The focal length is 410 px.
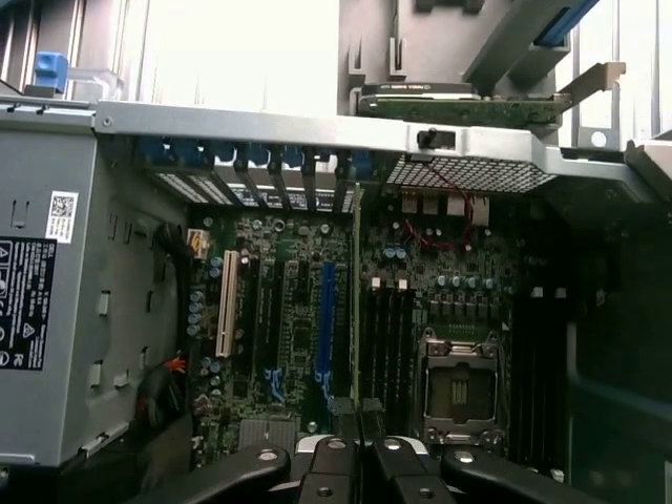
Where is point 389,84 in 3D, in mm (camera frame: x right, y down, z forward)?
(40, -129, 309)

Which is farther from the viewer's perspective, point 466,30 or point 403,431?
point 466,30

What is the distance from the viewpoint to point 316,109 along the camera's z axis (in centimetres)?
38.3

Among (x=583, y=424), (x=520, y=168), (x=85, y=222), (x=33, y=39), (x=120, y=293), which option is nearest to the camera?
(x=85, y=222)

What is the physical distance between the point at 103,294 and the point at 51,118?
0.094 meters

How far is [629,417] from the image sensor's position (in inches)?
11.00

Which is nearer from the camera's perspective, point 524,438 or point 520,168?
point 520,168

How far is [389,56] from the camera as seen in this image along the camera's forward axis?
372 mm

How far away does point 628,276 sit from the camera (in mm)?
289

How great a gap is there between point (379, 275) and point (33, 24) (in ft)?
1.295

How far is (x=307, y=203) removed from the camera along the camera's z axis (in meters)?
0.325

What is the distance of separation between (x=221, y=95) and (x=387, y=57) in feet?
0.517

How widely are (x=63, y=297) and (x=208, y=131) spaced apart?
10.9cm

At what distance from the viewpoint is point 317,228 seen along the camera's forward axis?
0.358 m

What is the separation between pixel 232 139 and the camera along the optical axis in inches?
8.22

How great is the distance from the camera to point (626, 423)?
0.922ft

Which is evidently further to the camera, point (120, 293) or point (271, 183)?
point (271, 183)

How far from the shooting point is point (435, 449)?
1.112 ft

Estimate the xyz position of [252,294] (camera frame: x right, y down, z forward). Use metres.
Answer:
(-0.070, 0.032, 0.349)

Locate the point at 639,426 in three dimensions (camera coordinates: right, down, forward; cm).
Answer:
(20.1, 11.2, 26.9)

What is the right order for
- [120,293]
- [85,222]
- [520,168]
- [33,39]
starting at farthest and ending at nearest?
[33,39] > [520,168] > [120,293] > [85,222]

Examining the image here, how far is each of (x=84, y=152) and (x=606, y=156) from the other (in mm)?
283

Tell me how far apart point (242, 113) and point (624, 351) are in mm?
299
